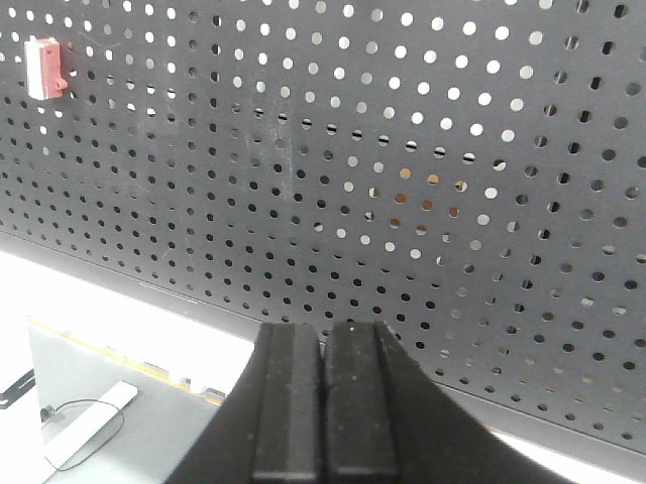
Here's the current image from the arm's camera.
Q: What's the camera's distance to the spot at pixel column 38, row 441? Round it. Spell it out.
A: One hundred ten centimetres
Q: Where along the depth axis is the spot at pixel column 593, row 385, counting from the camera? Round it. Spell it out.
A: Thirty centimetres
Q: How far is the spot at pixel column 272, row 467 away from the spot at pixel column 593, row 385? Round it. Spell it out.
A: Twenty-nine centimetres
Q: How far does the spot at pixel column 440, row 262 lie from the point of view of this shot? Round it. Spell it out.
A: Thirty centimetres
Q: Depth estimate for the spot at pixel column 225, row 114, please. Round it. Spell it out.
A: Thirty-two centimetres
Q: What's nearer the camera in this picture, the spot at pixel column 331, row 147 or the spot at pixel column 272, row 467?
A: The spot at pixel column 272, row 467
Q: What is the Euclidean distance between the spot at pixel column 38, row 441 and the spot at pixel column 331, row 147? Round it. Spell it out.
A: One hundred fourteen centimetres
